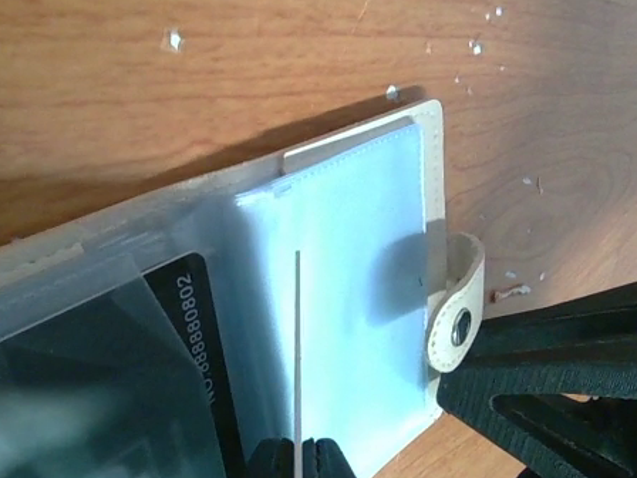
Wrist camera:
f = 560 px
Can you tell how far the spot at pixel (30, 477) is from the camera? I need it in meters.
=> 0.080
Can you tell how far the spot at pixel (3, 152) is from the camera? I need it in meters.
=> 0.078
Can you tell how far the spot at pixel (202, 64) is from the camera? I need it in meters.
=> 0.100
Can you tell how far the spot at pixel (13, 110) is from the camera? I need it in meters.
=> 0.078
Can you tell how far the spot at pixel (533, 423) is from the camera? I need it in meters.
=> 0.169
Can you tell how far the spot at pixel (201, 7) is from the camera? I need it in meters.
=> 0.098
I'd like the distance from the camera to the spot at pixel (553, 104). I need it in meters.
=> 0.214
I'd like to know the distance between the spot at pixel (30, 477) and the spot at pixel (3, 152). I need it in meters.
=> 0.049
